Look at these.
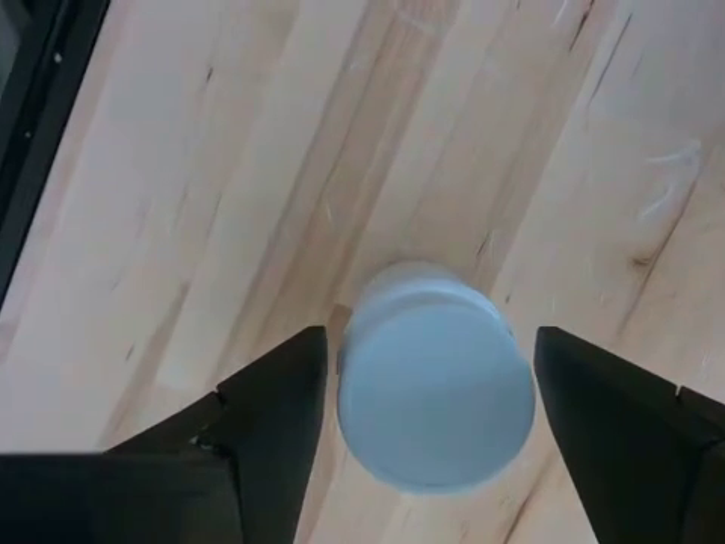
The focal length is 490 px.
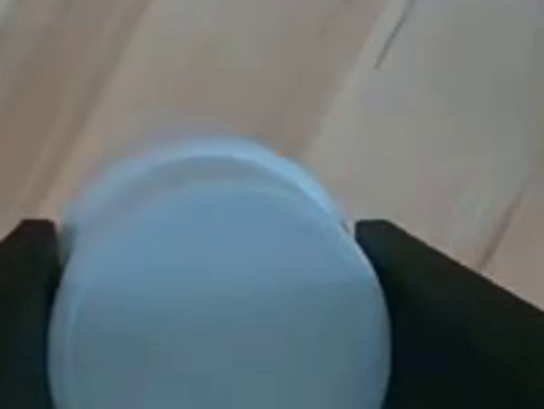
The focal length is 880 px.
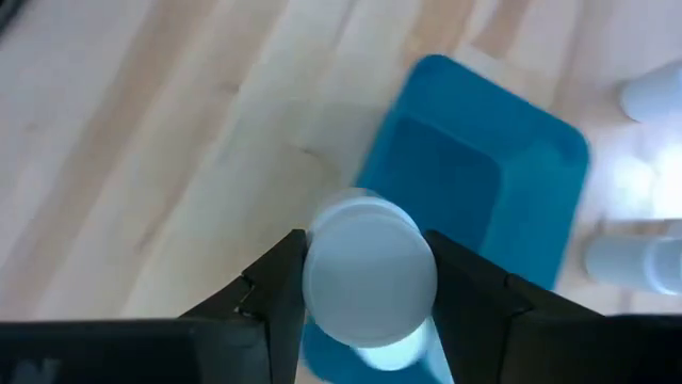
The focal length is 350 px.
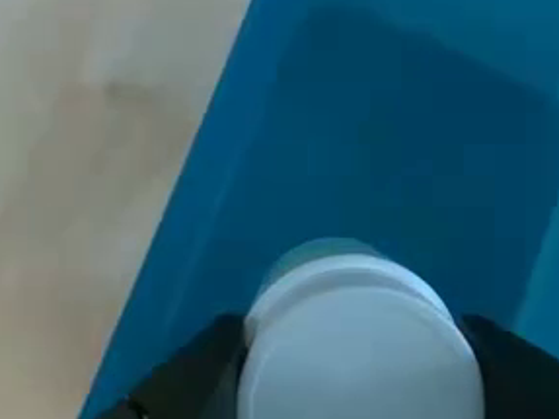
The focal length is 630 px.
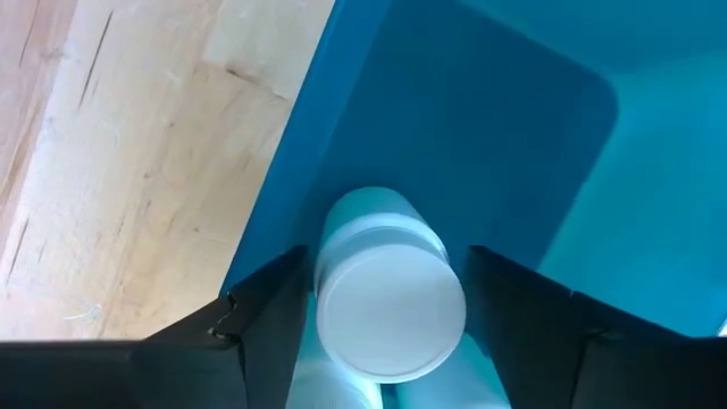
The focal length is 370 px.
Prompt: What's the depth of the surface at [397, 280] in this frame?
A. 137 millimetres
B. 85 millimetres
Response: B.

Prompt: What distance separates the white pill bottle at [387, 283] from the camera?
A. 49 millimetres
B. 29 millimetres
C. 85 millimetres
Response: C.

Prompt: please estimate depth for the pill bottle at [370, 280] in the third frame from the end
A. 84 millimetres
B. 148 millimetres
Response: A.

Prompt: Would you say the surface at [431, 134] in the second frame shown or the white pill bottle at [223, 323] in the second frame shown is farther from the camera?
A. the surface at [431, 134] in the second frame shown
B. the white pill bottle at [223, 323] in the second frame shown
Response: A.

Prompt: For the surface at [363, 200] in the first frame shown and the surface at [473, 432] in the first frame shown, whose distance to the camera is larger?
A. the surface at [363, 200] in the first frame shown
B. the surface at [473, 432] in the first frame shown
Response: A.

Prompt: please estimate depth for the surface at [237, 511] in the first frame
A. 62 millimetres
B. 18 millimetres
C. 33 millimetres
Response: A.

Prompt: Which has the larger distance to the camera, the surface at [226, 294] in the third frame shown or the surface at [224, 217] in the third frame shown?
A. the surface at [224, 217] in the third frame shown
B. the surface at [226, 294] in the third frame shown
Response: A.

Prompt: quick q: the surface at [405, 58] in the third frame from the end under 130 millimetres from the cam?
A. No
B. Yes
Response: A.

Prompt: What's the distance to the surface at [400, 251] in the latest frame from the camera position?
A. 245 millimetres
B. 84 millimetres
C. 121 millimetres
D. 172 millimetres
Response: B.

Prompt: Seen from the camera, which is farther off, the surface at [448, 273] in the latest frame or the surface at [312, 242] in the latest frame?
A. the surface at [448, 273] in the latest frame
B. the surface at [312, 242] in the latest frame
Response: B.

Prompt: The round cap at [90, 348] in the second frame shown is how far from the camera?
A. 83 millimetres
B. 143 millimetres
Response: A.

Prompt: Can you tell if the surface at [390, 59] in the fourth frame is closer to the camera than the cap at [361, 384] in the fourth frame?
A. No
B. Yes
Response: A.

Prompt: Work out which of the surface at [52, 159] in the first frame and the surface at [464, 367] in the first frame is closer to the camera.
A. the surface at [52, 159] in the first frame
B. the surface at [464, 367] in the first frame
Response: B.

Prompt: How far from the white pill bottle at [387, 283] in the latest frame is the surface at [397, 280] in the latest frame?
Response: 2 millimetres

